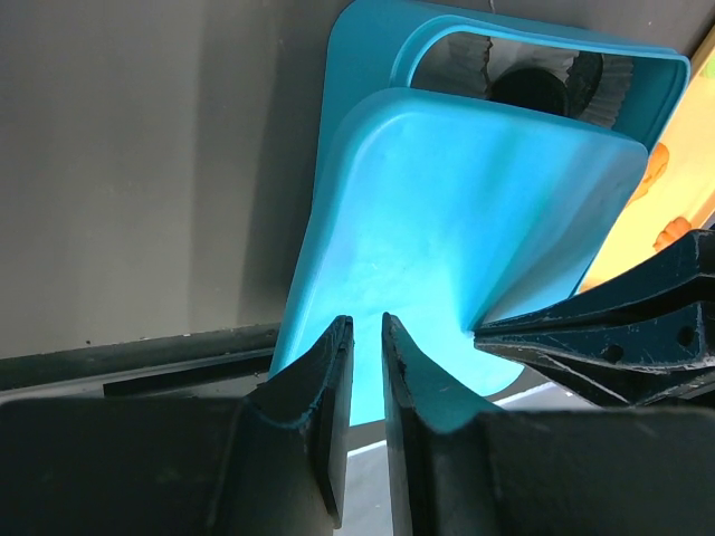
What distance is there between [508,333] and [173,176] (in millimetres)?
178

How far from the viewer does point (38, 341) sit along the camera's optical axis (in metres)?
0.192

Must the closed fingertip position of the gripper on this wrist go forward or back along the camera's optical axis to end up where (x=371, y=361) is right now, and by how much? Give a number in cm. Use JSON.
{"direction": "forward", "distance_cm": 6.4}

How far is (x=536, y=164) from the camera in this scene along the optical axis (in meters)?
0.183

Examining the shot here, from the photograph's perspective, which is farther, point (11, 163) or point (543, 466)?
point (11, 163)

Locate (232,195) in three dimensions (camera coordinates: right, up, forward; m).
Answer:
(-0.060, 0.033, 0.200)

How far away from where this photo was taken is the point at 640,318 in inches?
7.12

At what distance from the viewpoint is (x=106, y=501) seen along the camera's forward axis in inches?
1.17

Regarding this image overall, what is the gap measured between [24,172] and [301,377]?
139 mm

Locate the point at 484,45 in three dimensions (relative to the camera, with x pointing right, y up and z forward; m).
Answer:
(0.054, 0.100, 0.193)

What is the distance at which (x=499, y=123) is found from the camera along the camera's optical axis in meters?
0.158

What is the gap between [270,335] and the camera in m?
0.279

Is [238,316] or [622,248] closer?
[238,316]

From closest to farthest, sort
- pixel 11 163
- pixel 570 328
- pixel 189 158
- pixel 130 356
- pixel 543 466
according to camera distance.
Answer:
pixel 543 466 < pixel 11 163 < pixel 189 158 < pixel 570 328 < pixel 130 356

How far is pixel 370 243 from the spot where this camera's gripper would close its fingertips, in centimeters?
3.4

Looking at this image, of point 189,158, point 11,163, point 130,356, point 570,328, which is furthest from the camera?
point 130,356

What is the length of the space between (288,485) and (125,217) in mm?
163

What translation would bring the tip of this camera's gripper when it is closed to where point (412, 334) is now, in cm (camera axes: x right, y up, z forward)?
(2.4, -1.4, 7.0)

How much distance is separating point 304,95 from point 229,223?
0.068 metres

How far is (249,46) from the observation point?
169 mm

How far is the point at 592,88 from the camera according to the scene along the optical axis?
0.845 feet

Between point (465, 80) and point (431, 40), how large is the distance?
69mm

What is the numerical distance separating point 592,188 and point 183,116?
0.624ft

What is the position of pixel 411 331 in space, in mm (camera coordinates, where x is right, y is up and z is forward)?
(24, -31, 216)

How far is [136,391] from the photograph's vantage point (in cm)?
24.0

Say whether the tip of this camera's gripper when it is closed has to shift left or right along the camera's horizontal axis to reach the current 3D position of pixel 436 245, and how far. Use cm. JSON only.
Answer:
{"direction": "right", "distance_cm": 3.0}

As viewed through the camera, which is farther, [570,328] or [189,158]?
[570,328]
